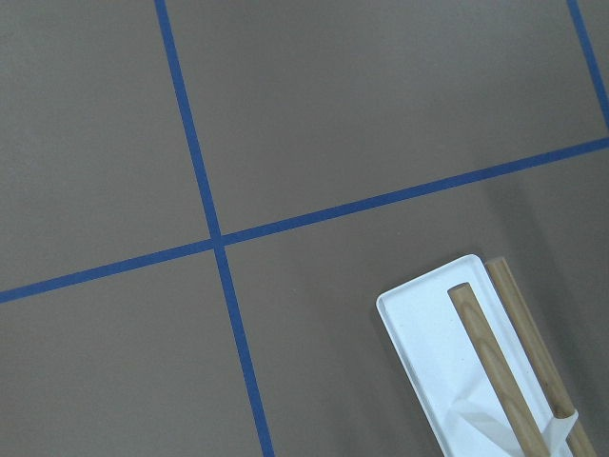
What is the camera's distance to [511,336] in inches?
16.08

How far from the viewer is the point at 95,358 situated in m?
0.402

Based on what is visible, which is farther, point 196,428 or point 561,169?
point 561,169

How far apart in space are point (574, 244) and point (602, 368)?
0.118 m

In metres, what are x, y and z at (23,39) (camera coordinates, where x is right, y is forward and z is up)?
(-0.274, 0.428, 0.187)

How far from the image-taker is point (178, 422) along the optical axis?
398 mm

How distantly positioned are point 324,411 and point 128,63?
0.377 meters

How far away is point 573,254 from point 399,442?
24.0cm

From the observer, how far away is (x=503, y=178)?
425mm

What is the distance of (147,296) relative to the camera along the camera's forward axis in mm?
408

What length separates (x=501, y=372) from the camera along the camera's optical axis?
27.5cm

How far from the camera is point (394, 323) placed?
0.409m

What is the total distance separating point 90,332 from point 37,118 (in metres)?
0.210

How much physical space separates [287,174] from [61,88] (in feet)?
0.766

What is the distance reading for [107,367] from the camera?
1.316 ft

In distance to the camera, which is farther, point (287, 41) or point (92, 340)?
point (287, 41)

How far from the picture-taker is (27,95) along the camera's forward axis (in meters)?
0.423

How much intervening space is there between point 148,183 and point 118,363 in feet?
0.549

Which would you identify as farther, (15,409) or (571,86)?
(571,86)

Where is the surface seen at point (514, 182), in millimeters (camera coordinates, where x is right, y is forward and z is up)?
(201, 425, 47)

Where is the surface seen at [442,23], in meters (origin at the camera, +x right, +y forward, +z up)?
(0.136, 0.438, 0.206)
